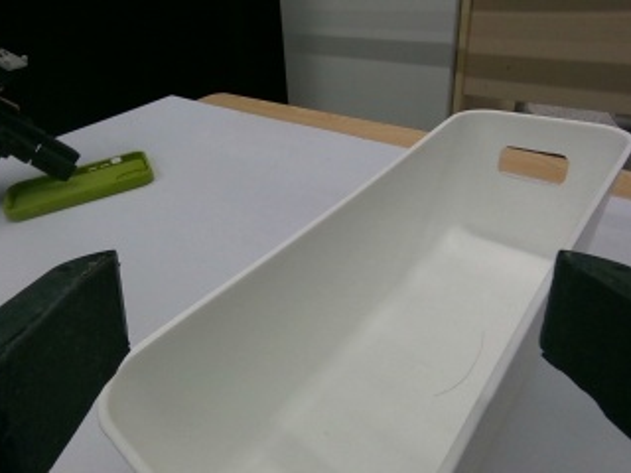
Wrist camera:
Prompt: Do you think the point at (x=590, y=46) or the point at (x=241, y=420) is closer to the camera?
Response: point at (x=241, y=420)

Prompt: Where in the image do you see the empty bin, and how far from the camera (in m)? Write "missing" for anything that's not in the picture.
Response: (x=426, y=296), 0.280 m

